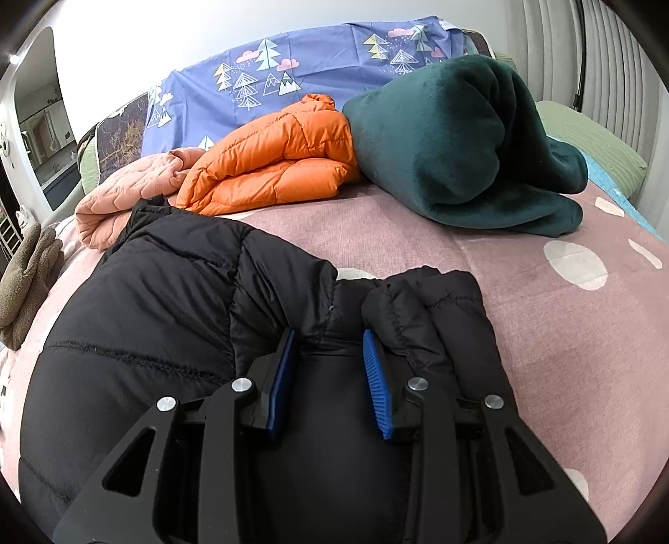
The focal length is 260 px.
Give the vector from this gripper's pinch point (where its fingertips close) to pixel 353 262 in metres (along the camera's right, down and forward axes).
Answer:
(0.014, -0.044, 0.047)

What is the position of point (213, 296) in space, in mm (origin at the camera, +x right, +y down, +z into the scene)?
(-58, 12, 118)

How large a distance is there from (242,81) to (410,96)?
94.2 centimetres

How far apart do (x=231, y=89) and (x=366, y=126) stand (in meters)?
0.895

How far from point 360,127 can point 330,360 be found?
0.718ft

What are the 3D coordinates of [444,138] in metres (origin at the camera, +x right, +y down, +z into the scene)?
(0.069, -0.083, 0.132)

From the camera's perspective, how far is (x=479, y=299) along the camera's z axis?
0.114 m

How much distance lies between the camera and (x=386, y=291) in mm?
122

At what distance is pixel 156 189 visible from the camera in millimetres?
278

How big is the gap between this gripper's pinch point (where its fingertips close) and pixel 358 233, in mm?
103

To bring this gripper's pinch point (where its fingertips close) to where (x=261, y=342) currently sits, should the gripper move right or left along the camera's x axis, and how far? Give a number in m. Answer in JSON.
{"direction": "left", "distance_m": 0.034}

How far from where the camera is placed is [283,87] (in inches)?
29.41

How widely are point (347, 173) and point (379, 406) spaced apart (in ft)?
0.767

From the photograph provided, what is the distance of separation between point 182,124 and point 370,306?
111.8cm

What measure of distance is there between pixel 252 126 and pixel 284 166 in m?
0.075

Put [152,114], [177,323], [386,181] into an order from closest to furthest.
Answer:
[177,323] → [386,181] → [152,114]

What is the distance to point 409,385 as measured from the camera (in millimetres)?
74

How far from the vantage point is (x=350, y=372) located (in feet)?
0.339

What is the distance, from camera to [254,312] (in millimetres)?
118

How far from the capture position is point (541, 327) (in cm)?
11.1

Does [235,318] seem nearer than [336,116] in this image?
Yes

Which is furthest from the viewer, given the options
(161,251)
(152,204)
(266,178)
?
(266,178)

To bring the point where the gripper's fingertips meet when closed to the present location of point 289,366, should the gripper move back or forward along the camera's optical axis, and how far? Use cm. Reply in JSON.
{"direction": "back", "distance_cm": 3.4}

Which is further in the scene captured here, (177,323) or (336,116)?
(336,116)

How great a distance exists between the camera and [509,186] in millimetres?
165

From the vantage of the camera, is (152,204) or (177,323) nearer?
(177,323)

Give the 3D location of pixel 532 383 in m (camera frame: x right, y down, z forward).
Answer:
(0.103, 0.056, 0.092)
